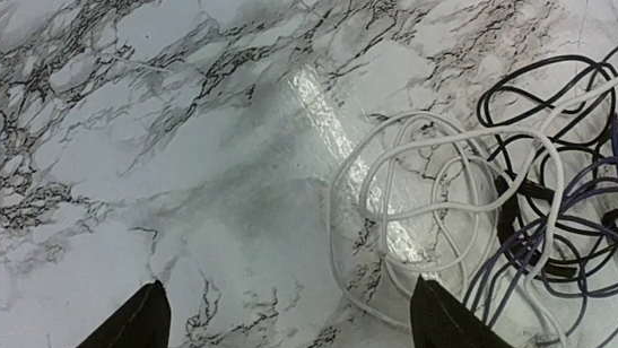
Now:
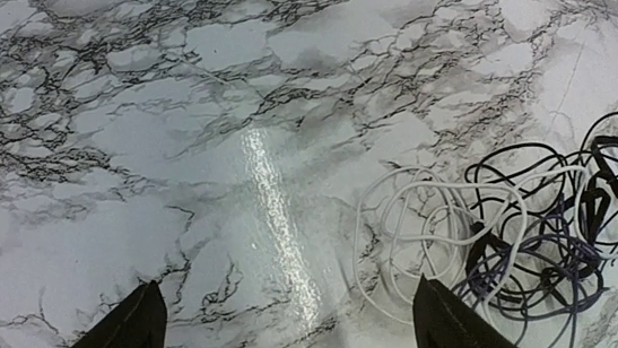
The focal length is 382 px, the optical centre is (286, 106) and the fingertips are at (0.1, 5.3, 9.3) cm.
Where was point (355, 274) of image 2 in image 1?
[351, 271]
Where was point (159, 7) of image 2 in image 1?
[88, 7]
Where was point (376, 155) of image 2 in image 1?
[354, 109]
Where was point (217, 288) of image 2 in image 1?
[197, 311]
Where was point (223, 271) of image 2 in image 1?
[199, 291]
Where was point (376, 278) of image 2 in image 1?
[379, 271]
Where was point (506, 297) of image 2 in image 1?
[555, 270]
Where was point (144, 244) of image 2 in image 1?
[118, 274]
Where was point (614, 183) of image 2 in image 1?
out of view
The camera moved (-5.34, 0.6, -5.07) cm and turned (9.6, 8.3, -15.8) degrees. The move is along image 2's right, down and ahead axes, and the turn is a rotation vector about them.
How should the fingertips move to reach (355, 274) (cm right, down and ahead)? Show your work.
Match in image 1: (351, 271)
Lens distortion: significant, but it mostly cancels in the depth
With the camera's turn undone = (351, 271) rotated by (-9.6, -8.3, 15.8) degrees = (238, 357)
Shift in x = 238 - 355 = -117 px
Pixels from centre = 238 - 286 = -48 px
Depth = (focal length · move right - pixels from centre · move ahead) / shift = (382 · (-5.34) - (-48) · (-5.07)) / (-117) = (-2039.88 - 243.36) / (-117) = -2283.24 / (-117) = 19.5 cm
Right of the camera ≈ 3.8 cm
Down from the camera ≈ 9.3 cm
From the fingertips = (right, down, depth) - fingertips = (3.8, 9.3, 19.5) - (0.1, 5.3, 9.3) = (3.7, 4.0, 10.2) cm
Between the fingers? no
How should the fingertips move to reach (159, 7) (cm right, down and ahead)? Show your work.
Match in image 1: (88, 7)
Lens distortion: too large to triangulate
Estimated depth ≈ 27.3 cm
Right of the camera ≈ -9.6 cm
Down from the camera ≈ -7.6 cm
From the fingertips = (right, down, depth) - fingertips = (-9.6, -7.6, 27.3) - (0.1, 5.3, 9.3) = (-9.7, -12.9, 18.0) cm
Between the fingers? no
